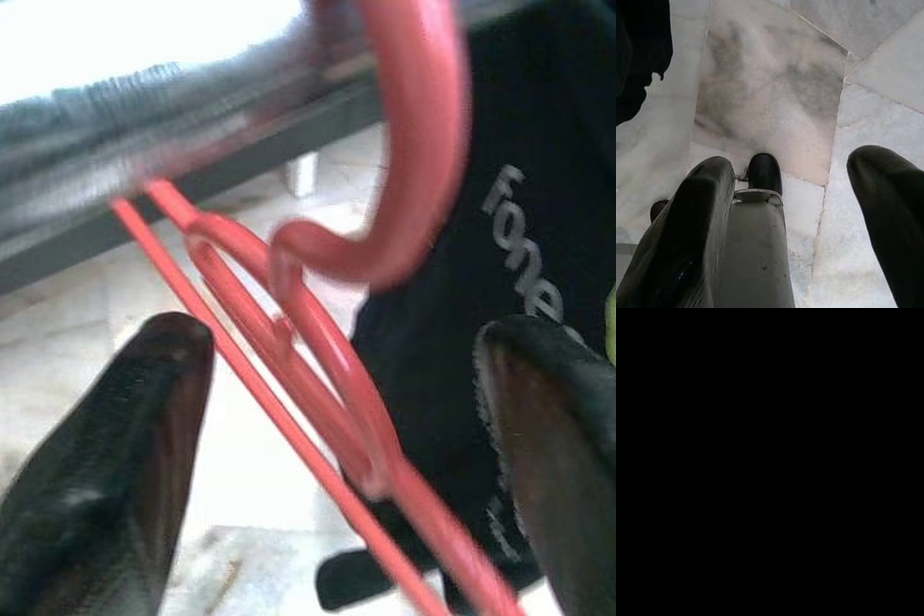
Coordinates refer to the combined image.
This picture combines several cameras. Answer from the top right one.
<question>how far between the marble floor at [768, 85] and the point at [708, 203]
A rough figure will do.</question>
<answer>Approx. 58 cm.</answer>
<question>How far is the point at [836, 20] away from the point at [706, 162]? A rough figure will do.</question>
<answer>Approx. 62 cm.</answer>
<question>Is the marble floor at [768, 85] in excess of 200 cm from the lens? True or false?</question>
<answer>False.</answer>
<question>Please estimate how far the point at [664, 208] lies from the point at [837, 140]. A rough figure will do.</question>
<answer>Approx. 59 cm.</answer>
